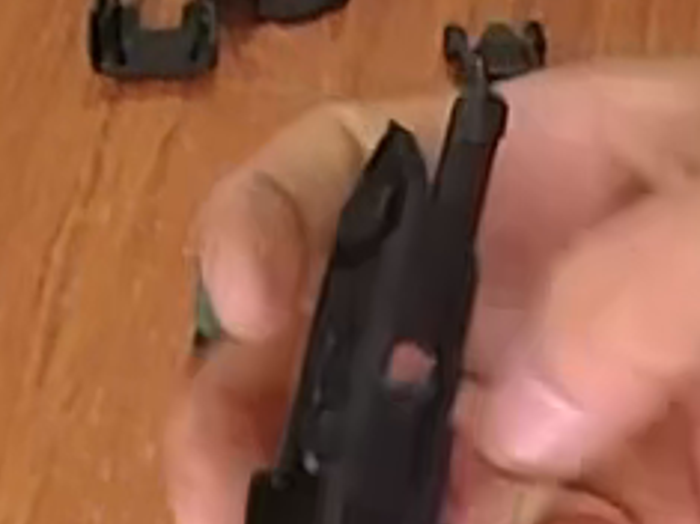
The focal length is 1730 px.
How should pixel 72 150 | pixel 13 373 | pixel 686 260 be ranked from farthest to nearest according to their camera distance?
pixel 72 150
pixel 13 373
pixel 686 260

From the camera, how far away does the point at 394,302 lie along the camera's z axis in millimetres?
200

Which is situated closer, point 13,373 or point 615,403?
point 615,403

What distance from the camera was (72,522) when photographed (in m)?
0.280

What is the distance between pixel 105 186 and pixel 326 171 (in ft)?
0.354

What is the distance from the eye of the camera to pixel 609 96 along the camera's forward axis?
221 mm

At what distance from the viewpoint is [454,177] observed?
207 millimetres

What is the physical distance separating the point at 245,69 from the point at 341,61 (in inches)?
0.77

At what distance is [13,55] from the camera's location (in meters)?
0.348

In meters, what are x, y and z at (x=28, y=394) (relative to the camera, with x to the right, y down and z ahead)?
(-0.053, 0.022, 0.296)

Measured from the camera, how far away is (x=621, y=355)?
19.3 cm

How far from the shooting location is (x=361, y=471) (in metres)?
0.191

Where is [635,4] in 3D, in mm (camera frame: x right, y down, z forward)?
(59, -53, 354)

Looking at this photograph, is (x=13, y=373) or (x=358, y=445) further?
(x=13, y=373)

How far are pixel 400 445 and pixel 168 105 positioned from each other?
6.19 inches

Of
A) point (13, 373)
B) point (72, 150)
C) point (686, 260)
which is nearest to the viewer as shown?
point (686, 260)

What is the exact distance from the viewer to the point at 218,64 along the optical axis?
0.341 metres

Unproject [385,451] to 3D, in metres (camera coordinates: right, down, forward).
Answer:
(0.004, 0.021, 0.192)

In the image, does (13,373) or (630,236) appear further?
(13,373)

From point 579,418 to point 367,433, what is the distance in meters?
0.025

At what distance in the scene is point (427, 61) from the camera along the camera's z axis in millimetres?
342

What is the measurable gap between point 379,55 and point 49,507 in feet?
0.382
